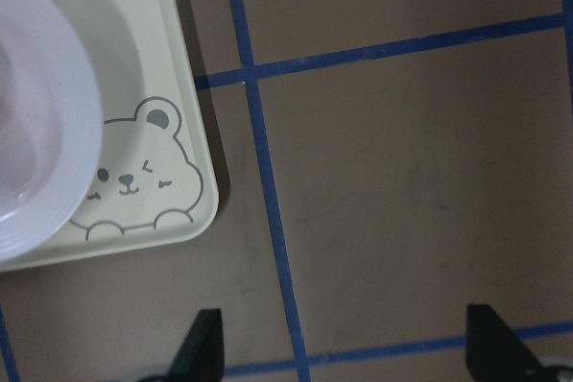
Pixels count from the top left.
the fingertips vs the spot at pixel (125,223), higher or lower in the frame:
Lower.
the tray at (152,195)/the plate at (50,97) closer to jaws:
The tray.
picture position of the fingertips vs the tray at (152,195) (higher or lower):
Lower.
